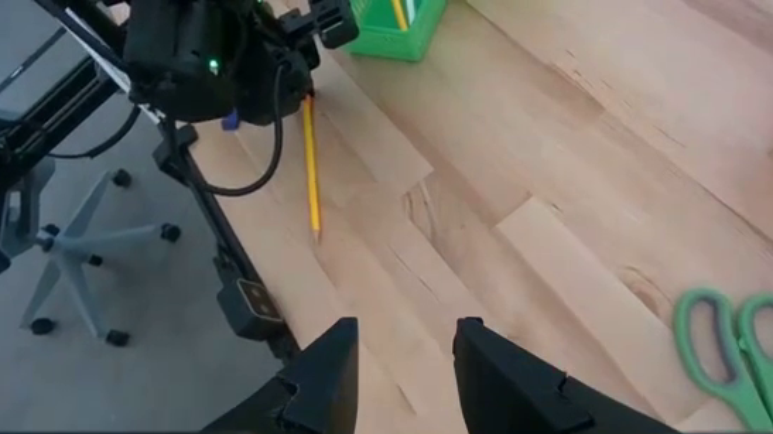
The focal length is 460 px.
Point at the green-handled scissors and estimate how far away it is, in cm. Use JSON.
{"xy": [756, 390], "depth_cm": 28.8}
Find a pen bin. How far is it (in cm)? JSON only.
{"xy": [389, 43], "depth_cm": 44.0}
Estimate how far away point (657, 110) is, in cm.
36.8
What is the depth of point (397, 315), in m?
0.39
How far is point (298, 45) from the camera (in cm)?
40.1
